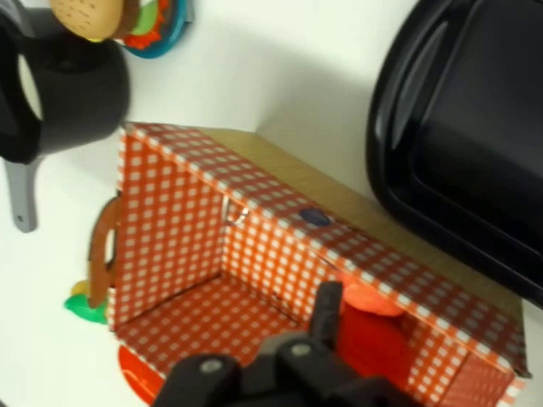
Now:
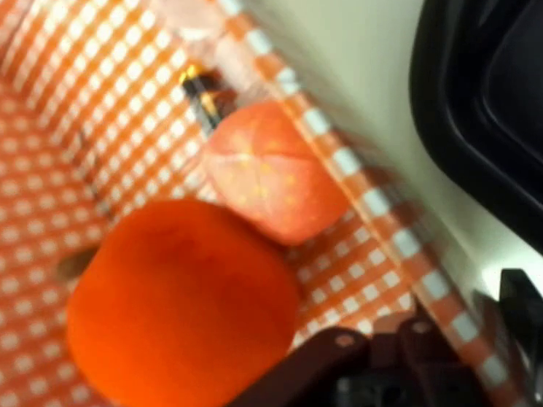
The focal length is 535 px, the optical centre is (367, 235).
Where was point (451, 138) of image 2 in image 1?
[392, 198]
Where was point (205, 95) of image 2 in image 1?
hidden
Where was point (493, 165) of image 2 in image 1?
[415, 208]
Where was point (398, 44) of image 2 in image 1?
[360, 147]
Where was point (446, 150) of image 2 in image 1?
[391, 205]
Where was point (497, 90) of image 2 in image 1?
[417, 165]
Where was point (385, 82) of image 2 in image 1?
[358, 168]
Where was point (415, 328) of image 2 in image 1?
on the gripper
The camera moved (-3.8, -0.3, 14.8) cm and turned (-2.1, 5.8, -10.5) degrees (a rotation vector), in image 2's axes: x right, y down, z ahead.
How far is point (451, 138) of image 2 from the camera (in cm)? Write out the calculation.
Match in image 1: (392, 198)
Lens distortion: small
With the camera's turn undone = (392, 198) rotated by (2.1, -5.8, 10.5) degrees = (346, 179)
Parallax in x = 346 - 451 = -105 px
Pixels from centre = 346 - 367 = -21 px
Depth = (focal length × move right - pixels from centre × move ahead) / parallax = (535 × (-3.8) - (-21) × 14.8) / (-105) = (-2033 - (-310.8)) / (-105) = -1722.2 / (-105) = 16.4 cm
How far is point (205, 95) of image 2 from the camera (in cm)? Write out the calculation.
Match in image 1: hidden, so can't triangulate
Depth by eye ≈ 21.9 cm
